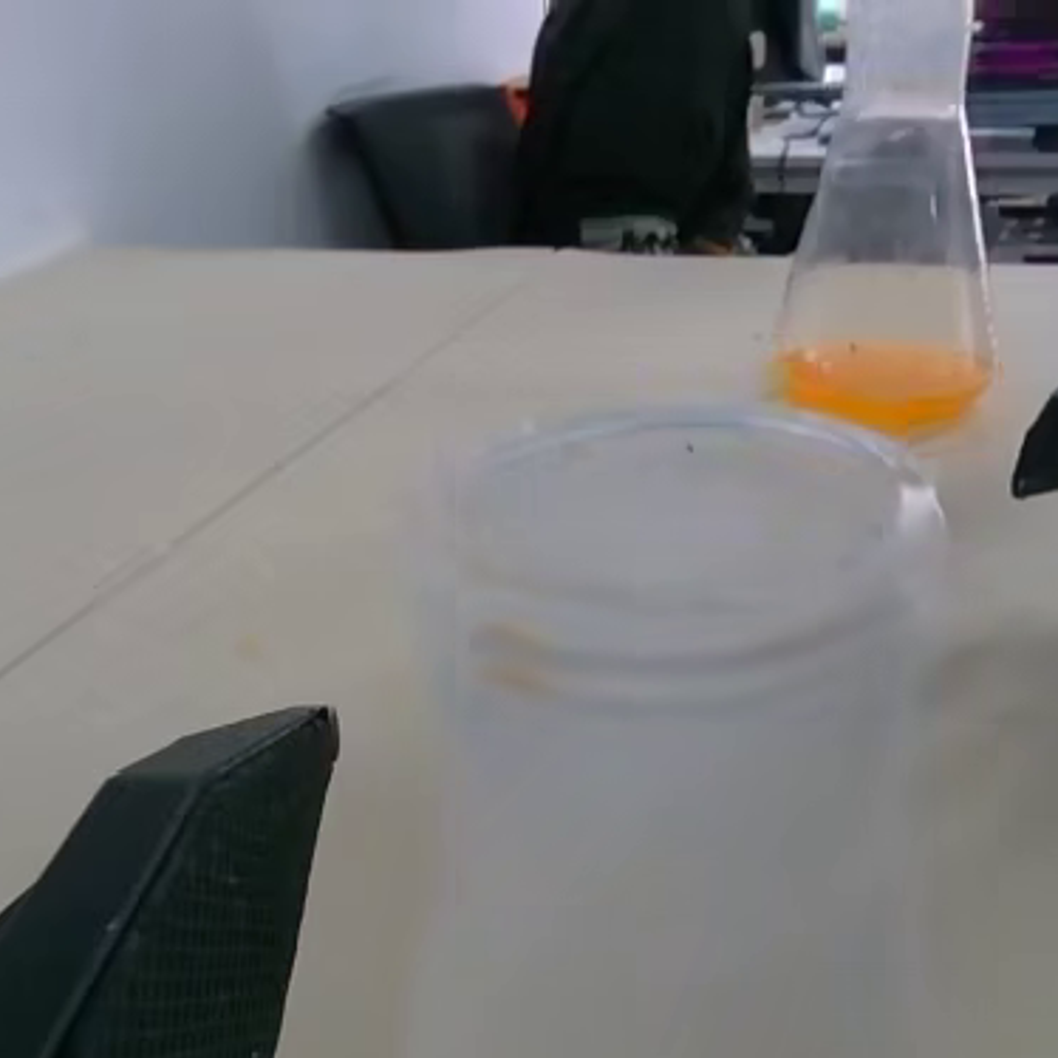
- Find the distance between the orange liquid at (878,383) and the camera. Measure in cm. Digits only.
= 43
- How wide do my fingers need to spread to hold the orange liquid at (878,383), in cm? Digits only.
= 3
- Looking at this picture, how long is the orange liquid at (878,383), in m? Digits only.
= 0.08
